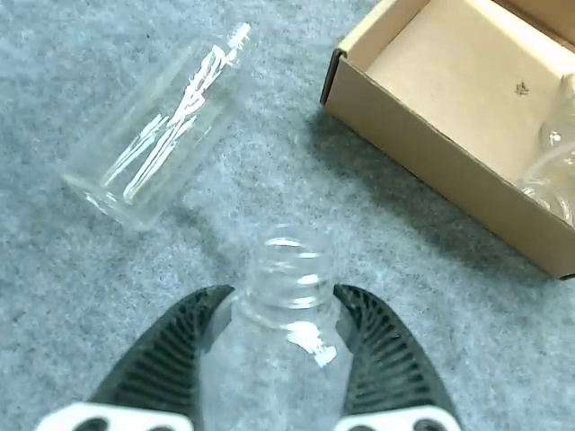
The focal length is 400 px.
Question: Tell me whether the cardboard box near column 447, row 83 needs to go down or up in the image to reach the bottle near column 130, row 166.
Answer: Down

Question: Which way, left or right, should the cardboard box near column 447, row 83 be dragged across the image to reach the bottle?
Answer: Left

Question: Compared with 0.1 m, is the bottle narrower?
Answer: Yes

